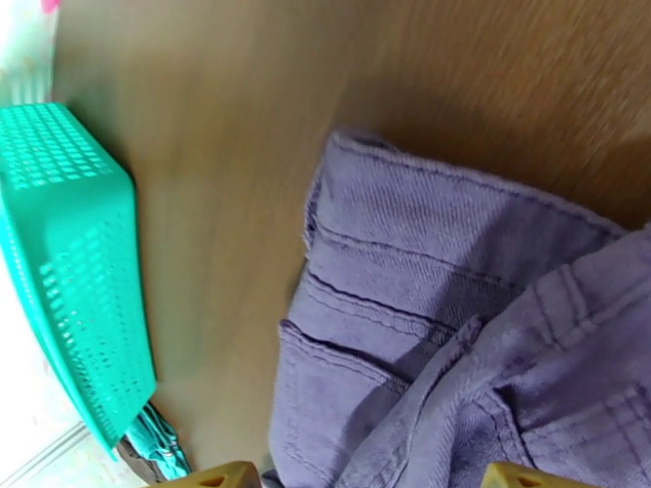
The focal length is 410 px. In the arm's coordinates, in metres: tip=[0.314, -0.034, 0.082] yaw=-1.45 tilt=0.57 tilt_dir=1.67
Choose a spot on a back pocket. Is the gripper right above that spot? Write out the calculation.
Back pocket: at (331, 398)
Spot straight below the gripper: (447, 402)
Offset right in the image: about -0.068 m
Offset up in the image: about -0.056 m
Image right, in the arm's axes = (cos(yaw), sin(yaw)) = (cos(-1.45), sin(-1.45)) = (0.121, -0.993)
Image up, in the arm's axes = (-sin(yaw), cos(yaw)) = (0.993, 0.121)
Move = offset right * image right + offset up * image up = -0.068 * (0.121, -0.993) + (-0.056) * (0.993, 0.121) = (-0.064, 0.061) m
Target = tip + move = (0.314, -0.034) + (-0.064, 0.061) = (0.250, 0.027) m
Distance to move = sqrt((-0.064)^2 + 0.061^2) = 0.088 m
Lined up (within 0.02 m)? 0.088 >= 0.02, so no
